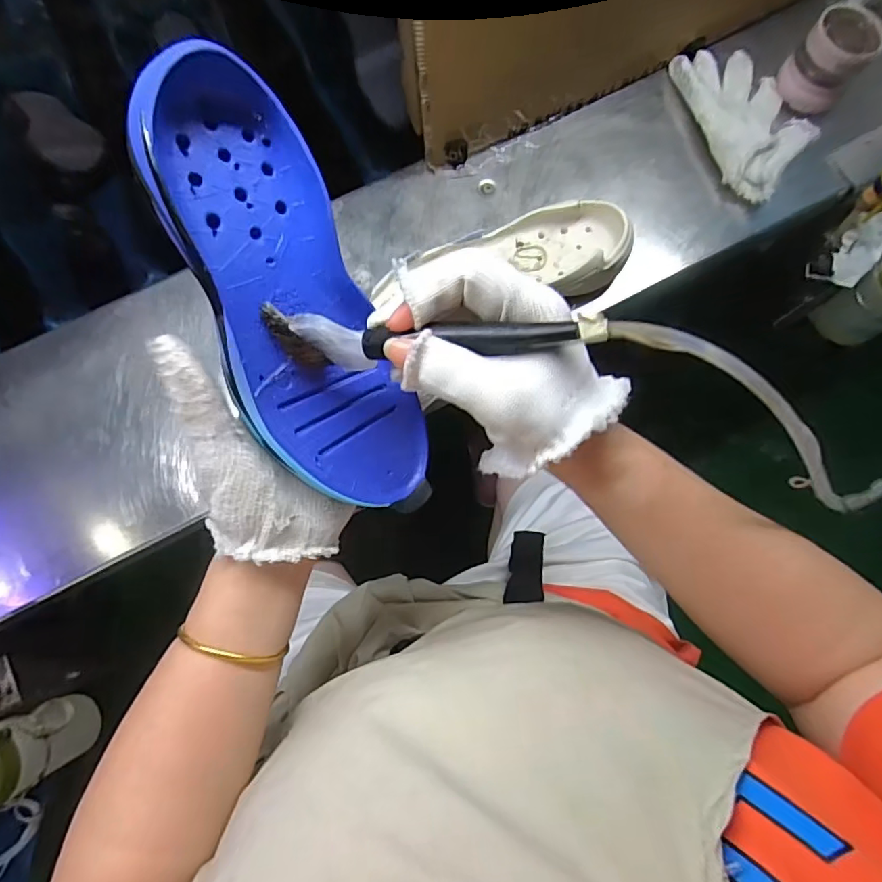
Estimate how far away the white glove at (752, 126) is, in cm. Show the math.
Edge pixels: (669, 63), (778, 183)
Actual size parallel to the image plane ~ 16.9 cm
Size in pixels = sqrt((778 - 669)**2 + (183 - 63)**2) = 162 px
Focal length ~ 540 px
Depth = focal length * actual size / size in pixels = 540 * 16.9 / 162 = 56.3 cm
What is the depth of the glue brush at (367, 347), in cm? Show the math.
Edge pixels: (265, 327), (607, 338)
Actual size parallel to the image plane ~ 16.1 cm
Size in pixels = sqrt((607 - 265)**2 + (338 - 327)**2) = 342 px
Depth = focal length * actual size / size in pixels = 540 * 16.1 / 342 = 25.4 cm
